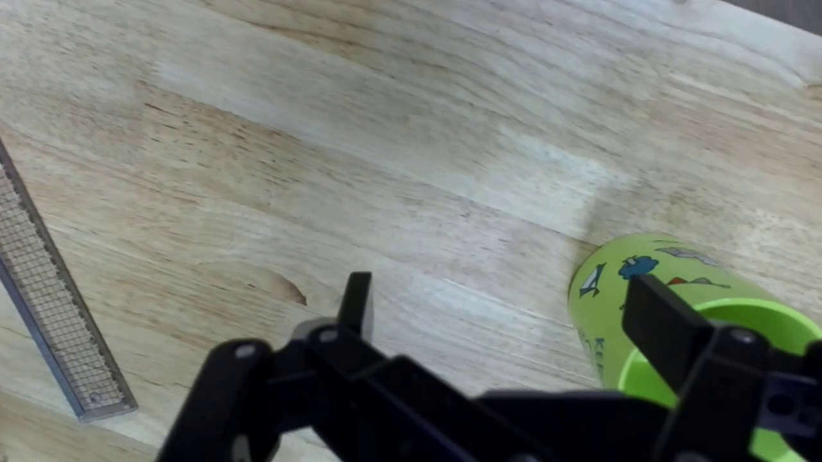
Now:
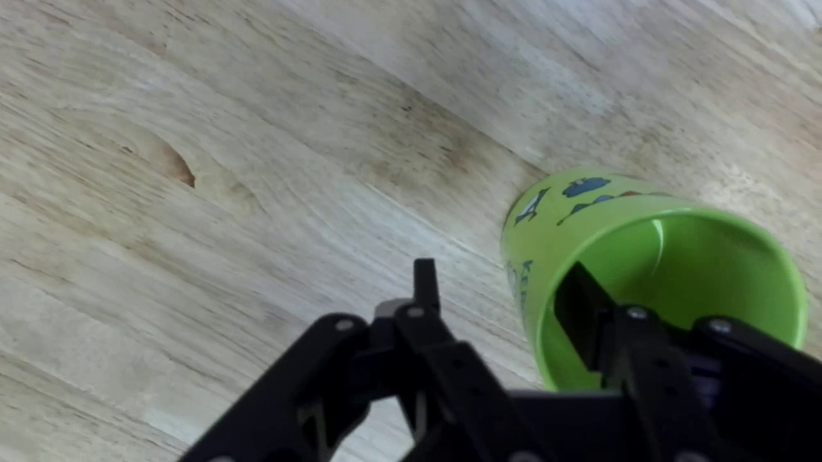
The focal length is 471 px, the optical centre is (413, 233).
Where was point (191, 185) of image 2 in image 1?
[304, 303]
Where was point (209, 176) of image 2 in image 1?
[316, 294]
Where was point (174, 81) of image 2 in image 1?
[280, 228]
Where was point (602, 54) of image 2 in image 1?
[620, 143]
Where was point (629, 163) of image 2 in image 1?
[662, 223]
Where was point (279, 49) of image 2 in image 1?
[356, 190]
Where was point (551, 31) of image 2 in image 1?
[573, 134]
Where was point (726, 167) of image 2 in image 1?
[751, 212]
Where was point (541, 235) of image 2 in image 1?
[599, 315]
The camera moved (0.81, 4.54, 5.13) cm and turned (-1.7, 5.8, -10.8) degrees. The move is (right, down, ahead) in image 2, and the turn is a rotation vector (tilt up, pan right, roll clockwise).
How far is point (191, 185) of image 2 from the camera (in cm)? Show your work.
Match in image 1: (304, 303)
Lens distortion: small
Without the rotation = (304, 303) rotated by (1.7, -5.8, 10.8) degrees = (243, 264)
Shift in y = 264 - 185 = 79 px
Pixels from centre = 264 - 233 = 31 px
Depth = (focal length * move down - pixels from centre * move ahead) / shift = (471 * 4.54 - 31 * 5.13) / 79 = (2138.34 - 159.03) / 79 = 1979.31 / 79 = 25.1 cm
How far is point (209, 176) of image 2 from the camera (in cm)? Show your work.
Match in image 1: (316, 294)
Lens distortion: small
Without the rotation = (316, 294) rotated by (1.7, -5.8, 10.8) degrees = (257, 257)
Shift in y = 257 - 176 = 81 px
Pixels from centre = 257 - 233 = 24 px
Depth = (focal length * move down - pixels from centre * move ahead) / shift = (471 * 4.54 - 24 * 5.13) / 81 = (2138.34 - 123.12) / 81 = 2015.22 / 81 = 24.9 cm
